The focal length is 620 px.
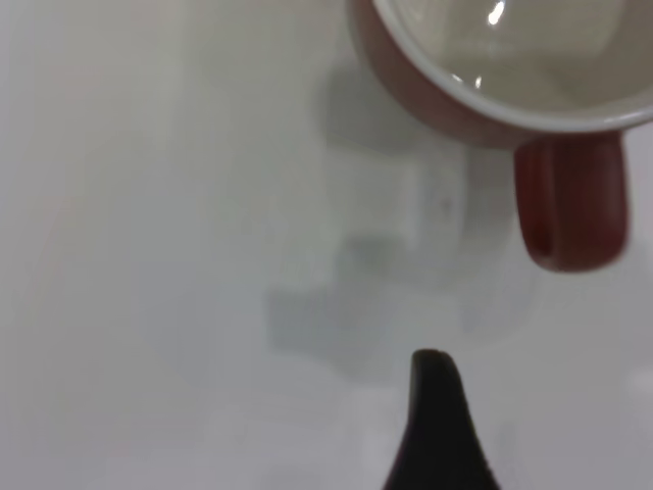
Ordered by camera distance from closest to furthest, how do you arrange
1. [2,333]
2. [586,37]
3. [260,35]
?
[586,37] → [260,35] → [2,333]

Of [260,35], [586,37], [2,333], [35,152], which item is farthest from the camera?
[2,333]

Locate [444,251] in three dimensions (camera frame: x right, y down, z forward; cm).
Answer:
(4.2, 0.0, 23.6)

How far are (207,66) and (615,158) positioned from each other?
0.145 m

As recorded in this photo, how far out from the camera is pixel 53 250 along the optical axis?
25.4cm

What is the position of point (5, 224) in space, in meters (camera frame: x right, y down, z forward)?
(-0.132, -0.011, 0.254)

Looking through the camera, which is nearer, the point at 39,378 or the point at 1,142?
the point at 1,142

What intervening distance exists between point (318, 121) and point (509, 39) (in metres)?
0.071

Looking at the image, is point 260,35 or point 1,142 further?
point 1,142

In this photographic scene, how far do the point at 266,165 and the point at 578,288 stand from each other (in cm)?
12.5

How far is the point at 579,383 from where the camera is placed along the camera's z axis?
0.242 meters

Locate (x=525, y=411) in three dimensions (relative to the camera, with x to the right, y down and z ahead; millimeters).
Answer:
(76, 63, 247)

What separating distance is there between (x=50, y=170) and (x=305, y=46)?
0.365 feet

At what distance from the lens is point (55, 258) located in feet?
0.837

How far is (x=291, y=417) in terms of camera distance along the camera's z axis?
260mm

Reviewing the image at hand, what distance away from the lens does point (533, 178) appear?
16.0cm

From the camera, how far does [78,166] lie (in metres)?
0.245

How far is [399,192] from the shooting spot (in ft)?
0.762

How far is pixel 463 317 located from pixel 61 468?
187mm

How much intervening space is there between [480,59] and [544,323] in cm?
10.0

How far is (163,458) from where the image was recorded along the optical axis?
0.272m

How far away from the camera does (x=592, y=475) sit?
0.250 metres

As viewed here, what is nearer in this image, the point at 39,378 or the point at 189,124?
the point at 189,124
